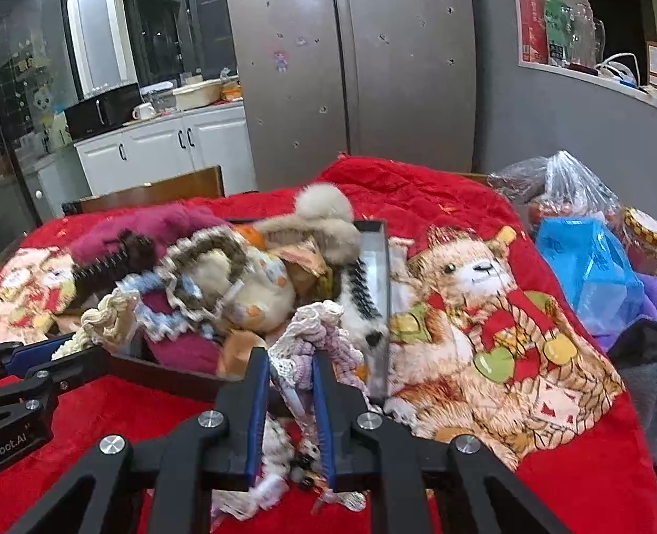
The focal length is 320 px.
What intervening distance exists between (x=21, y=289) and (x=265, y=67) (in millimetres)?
1052

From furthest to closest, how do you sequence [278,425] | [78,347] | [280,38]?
[280,38] > [278,425] > [78,347]

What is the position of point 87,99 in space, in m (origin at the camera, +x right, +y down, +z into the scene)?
(-1.431, -1.051, 1.365)

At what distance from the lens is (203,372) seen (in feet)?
0.671

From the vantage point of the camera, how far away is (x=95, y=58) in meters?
1.487

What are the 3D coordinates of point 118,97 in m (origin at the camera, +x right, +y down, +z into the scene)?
(-1.242, -1.056, 1.468)

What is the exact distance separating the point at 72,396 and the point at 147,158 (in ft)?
5.926

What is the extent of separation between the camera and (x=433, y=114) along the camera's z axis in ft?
3.527

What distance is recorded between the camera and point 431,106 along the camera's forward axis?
3.462ft

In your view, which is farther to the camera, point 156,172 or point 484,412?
point 156,172

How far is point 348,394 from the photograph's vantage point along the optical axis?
91 mm

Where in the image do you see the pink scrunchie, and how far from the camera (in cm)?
[321, 334], 12.7 cm

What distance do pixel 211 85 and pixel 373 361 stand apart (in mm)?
1843

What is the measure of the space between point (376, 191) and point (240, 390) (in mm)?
422

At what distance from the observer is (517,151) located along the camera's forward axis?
0.895m

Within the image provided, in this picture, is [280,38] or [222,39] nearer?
[280,38]

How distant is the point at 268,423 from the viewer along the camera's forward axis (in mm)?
184

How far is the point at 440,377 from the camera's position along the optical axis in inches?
8.84
